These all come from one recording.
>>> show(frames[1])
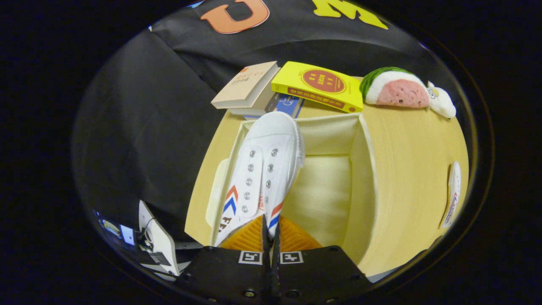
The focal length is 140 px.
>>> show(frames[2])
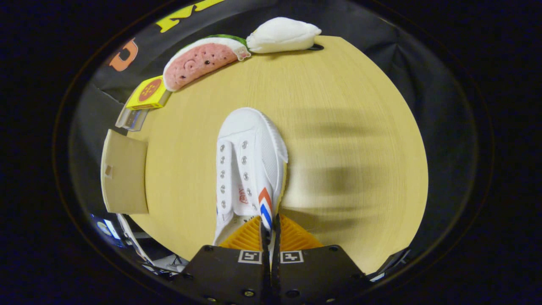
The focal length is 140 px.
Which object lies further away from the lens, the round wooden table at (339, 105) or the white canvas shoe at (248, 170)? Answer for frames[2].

The round wooden table.

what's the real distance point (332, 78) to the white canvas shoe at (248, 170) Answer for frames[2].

25.0 centimetres.

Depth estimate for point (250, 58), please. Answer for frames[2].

30.1 centimetres.

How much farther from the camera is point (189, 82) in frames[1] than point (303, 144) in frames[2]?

40.3 centimetres.

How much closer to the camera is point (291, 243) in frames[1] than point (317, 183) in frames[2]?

8.6 centimetres.

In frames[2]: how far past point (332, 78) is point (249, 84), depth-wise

4.3 centimetres.

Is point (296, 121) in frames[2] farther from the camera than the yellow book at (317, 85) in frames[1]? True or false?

False.

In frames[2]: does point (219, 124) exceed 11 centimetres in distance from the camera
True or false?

True.

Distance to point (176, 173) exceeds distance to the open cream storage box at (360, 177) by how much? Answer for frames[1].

50.0 centimetres.

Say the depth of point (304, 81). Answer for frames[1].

34.0 centimetres.

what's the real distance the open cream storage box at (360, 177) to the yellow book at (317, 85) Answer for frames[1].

31.1 centimetres.

